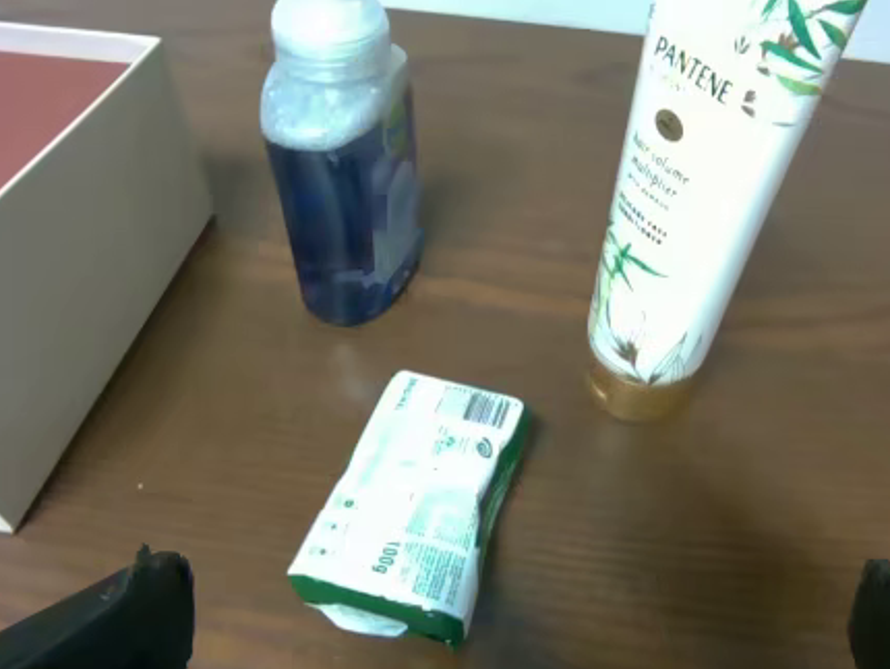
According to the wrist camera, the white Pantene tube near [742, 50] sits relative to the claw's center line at 7.3 cm up.
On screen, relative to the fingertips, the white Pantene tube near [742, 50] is higher.
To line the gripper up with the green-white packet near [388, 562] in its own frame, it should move 3.8 cm left and 6.3 cm down.
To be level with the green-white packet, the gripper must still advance 8.3 cm.
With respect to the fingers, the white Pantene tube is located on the right.
